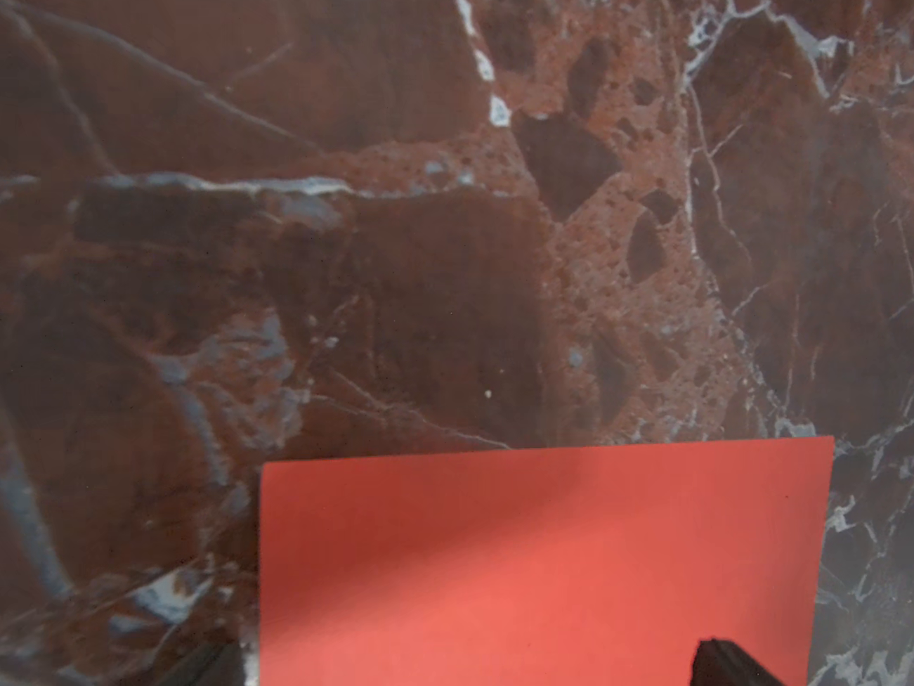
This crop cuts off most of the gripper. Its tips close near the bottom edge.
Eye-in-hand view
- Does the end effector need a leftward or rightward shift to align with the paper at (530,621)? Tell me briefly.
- For the paper, it's right.
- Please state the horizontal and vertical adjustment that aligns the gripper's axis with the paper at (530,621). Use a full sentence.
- It's 1.8 centimeters right and 2.2 centimeters down in the gripper's frame.
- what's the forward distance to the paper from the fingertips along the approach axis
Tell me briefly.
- The paper: 2.7 centimeters.
